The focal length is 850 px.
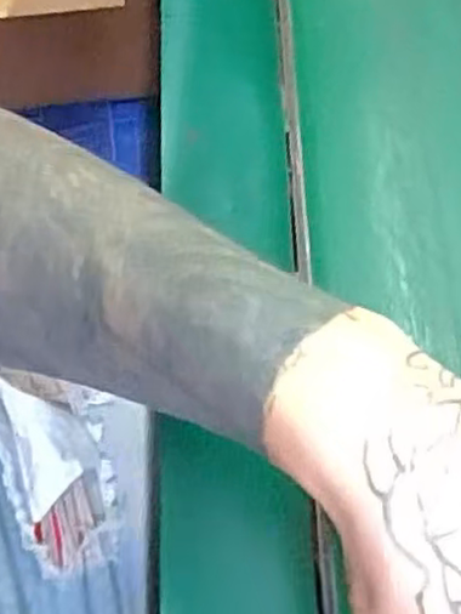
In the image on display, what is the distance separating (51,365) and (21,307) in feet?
0.073

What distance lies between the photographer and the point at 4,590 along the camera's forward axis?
1.384 ft

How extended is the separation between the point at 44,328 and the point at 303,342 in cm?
8.3

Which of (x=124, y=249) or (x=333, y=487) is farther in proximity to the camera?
(x=124, y=249)

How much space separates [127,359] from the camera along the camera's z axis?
0.241 metres

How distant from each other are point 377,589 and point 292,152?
0.191 meters

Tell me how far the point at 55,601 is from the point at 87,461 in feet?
0.223

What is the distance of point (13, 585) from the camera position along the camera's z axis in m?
0.429

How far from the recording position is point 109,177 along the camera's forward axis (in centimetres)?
26.5

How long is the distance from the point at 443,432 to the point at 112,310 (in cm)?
9.4

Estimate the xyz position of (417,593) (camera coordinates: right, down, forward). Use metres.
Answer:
(0.043, 0.066, 0.200)

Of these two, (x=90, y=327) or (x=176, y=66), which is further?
(x=176, y=66)

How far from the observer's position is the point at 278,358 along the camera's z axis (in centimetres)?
21.6

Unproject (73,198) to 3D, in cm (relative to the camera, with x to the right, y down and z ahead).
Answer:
(-4.7, -3.3, 25.6)

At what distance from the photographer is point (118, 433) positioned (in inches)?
19.39

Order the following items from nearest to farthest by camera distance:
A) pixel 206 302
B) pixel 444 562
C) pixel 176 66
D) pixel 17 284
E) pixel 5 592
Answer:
pixel 444 562, pixel 206 302, pixel 17 284, pixel 176 66, pixel 5 592

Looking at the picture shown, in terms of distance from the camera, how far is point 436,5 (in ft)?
1.255

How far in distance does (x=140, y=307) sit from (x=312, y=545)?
11.0cm

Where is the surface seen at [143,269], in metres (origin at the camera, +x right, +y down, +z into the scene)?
(-0.024, -0.011, 0.239)

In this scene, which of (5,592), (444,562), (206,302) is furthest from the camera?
(5,592)

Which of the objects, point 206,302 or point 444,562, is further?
point 206,302

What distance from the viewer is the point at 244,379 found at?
0.708ft

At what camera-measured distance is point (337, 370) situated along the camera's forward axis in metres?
0.212
